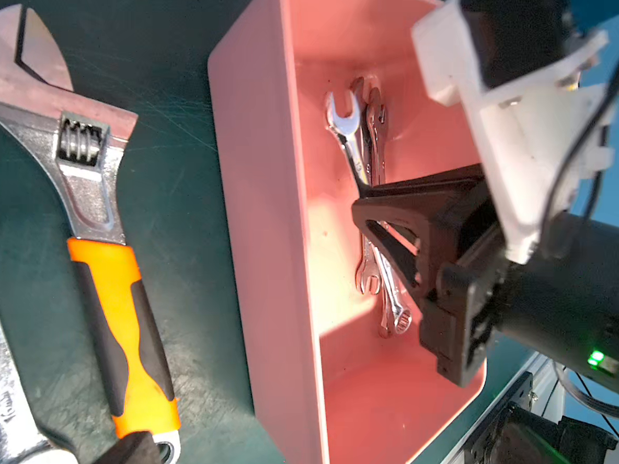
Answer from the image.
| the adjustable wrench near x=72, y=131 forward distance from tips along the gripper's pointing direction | 8.1 cm |
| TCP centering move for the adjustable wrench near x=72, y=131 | 10.5 cm to the left, then 5.4 cm up |
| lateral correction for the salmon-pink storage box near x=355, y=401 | right |
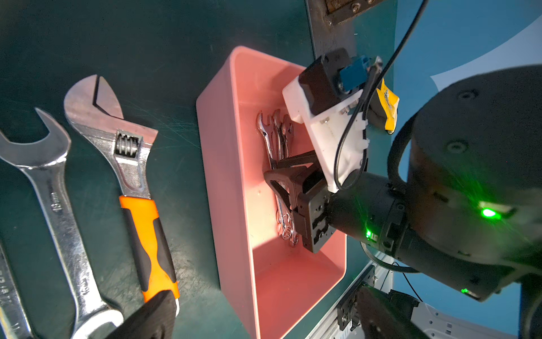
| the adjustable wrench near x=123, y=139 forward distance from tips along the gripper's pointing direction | 8.1 cm |
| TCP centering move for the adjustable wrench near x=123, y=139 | 11.2 cm to the left, then 4.6 cm up |
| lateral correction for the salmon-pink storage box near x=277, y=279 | right |
